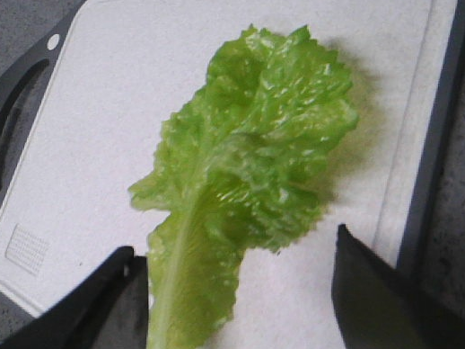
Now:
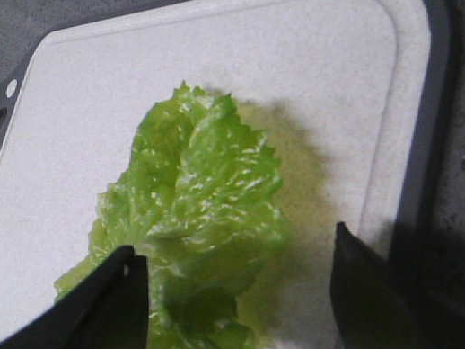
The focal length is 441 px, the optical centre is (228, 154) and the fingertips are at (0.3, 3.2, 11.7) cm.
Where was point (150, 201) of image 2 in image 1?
[224, 115]
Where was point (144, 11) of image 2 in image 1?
out of view
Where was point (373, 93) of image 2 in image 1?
[414, 30]
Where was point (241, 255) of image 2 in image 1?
[313, 139]
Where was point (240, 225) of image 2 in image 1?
[312, 120]
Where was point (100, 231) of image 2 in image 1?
[166, 150]
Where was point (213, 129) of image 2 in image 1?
[292, 51]
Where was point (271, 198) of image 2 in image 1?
[343, 95]
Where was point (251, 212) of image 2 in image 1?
[325, 108]
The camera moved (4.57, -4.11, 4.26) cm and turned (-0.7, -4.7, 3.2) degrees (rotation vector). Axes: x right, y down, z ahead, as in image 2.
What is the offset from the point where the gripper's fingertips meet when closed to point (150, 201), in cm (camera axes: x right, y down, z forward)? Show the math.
Match in image 1: (224, 115)
Lens distortion: small
With the camera's turn undone = (224, 115) rotated by (0.7, 4.7, -3.2) degrees = (258, 109)
Parallax in x = 258 - 150 = 108 px
Pixels from centre = 258 - 228 = 30 px
Depth = (focal length * move right - pixels from centre * move ahead) / parallax = (441 * 4.57 - 30 * 4.26) / 108 = (2015.37 - 127.8) / 108 = 1887.57 / 108 = 17.5 cm
Right of the camera = (x - centre x) * depth / focal length = (150 - 228) * 17.5 / 441 = -3.1 cm
Down from the camera = (y - centre y) * depth / focal length = (201 - 154) * 17.5 / 441 = 1.9 cm
Offset = (right, down, depth) - fingertips = (-3.1, 1.9, 17.5) - (0.3, 3.2, 11.7) = (-3.4, -1.3, 5.8) cm
Is that point where the fingertips would close? no
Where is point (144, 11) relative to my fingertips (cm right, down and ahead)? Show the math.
Match in image 1: out of view, so can't triangulate
Depth: about 25.0 cm
Right of the camera = (x - centre x) * depth / focal length = (144 - 228) * 25.0 / 441 = -4.8 cm
Down from the camera = (y - centre y) * depth / focal length = (11 - 154) * 25.0 / 441 = -8.1 cm
Offset = (right, down, depth) - fingertips = (-4.8, -8.1, 25.0) - (0.3, 3.2, 11.7) = (-5.1, -11.3, 13.3) cm
Is that point where the fingertips would close? no
